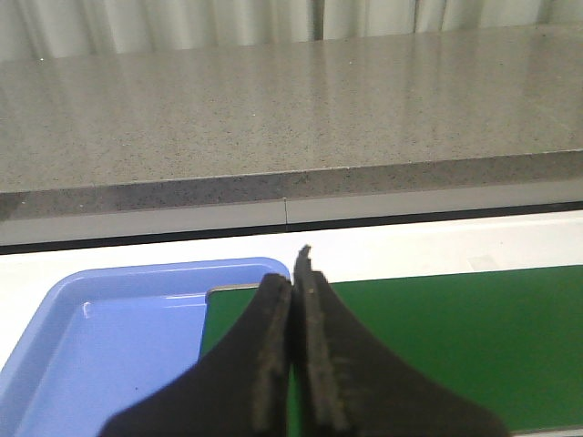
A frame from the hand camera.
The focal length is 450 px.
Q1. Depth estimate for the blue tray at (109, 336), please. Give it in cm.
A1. 47.3 cm

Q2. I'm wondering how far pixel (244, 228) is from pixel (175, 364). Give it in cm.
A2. 22.0 cm

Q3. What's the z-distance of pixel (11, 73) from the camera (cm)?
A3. 101.2 cm

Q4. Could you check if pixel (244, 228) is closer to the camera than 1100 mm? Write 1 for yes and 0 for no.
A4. 1

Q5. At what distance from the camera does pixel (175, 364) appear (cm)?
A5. 43.5 cm

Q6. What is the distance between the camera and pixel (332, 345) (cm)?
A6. 7.7 cm

